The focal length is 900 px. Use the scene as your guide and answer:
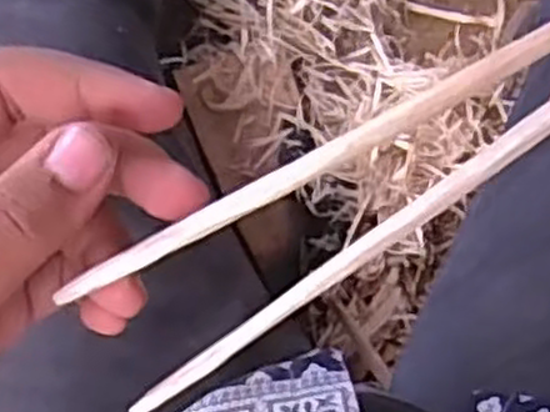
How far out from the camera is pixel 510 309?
441mm

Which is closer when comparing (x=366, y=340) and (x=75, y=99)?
(x=75, y=99)

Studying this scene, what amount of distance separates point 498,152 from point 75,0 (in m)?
0.39

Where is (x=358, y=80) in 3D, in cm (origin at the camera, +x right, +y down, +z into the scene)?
(6.2, -9.3, 67.1)

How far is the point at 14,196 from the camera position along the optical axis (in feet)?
0.72

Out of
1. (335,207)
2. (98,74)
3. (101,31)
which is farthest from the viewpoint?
(335,207)

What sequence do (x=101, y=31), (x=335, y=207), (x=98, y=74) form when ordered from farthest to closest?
(x=335, y=207) > (x=101, y=31) > (x=98, y=74)

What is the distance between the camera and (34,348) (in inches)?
16.80

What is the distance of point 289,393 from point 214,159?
30.2cm

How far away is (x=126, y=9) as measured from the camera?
1.885 feet

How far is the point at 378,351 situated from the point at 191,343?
17.6 cm

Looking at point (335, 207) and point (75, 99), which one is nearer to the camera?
point (75, 99)

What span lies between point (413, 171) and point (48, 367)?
302mm

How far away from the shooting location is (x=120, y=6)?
1.872 ft

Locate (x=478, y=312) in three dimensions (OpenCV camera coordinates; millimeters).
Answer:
(105, 55, 455)

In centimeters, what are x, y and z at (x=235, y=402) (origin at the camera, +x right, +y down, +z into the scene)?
(-1.5, 7.9, 36.2)

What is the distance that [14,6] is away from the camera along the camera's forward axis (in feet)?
1.80

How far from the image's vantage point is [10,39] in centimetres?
53.9

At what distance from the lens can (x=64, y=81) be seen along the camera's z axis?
0.24 metres

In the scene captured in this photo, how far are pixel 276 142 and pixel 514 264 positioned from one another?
231mm

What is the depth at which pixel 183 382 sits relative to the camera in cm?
25.2

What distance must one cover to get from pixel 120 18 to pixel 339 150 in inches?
14.47
